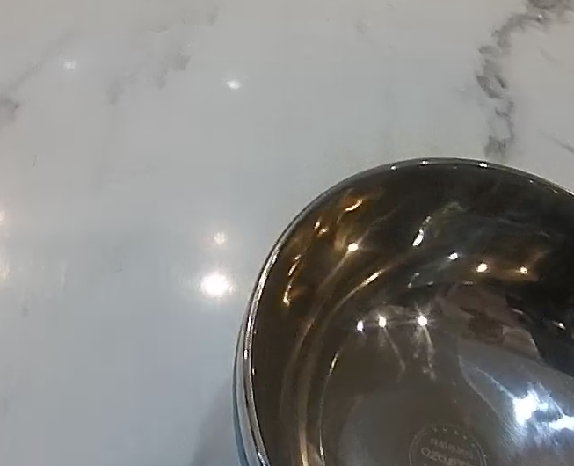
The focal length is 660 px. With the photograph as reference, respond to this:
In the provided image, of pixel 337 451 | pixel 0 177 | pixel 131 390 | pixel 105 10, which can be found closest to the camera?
pixel 337 451

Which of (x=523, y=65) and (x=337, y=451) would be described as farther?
(x=523, y=65)

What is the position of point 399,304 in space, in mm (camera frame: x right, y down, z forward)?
(30, 19, 171)

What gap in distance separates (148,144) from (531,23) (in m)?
0.266

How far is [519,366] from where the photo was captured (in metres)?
0.166

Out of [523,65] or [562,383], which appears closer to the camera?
[562,383]

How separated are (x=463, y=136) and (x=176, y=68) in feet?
0.427

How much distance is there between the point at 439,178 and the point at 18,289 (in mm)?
131

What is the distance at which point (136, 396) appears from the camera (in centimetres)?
18.2

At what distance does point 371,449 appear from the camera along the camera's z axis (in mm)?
158

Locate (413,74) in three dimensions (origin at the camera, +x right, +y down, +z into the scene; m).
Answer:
(0.060, -0.079, 0.310)

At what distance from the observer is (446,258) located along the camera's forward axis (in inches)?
6.96

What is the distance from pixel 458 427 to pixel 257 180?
122mm

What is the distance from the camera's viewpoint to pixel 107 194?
0.226 metres

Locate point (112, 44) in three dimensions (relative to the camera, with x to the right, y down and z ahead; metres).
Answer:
(-0.079, -0.086, 0.281)

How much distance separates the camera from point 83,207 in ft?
0.723

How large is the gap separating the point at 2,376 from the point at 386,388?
110mm

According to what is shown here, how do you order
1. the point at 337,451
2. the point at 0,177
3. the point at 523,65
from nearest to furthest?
the point at 337,451 → the point at 0,177 → the point at 523,65

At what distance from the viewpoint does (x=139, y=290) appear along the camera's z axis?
0.204 m

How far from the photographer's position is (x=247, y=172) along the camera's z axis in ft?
0.804

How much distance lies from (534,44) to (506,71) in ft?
0.159

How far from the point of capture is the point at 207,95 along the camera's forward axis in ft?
0.882
